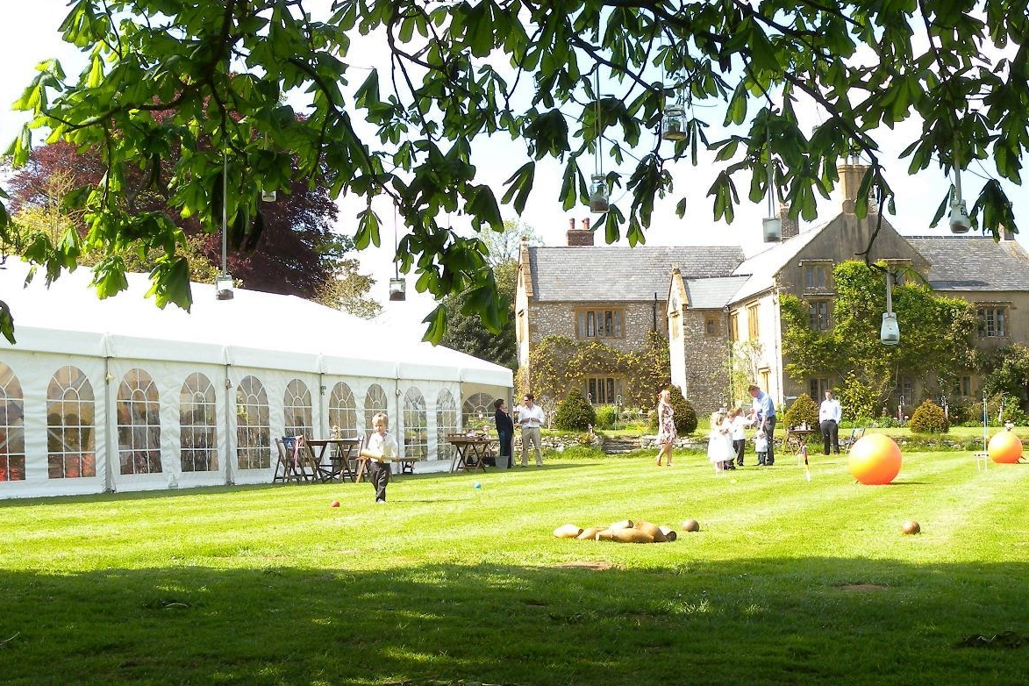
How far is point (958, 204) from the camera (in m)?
5.102
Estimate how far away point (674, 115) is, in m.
6.051
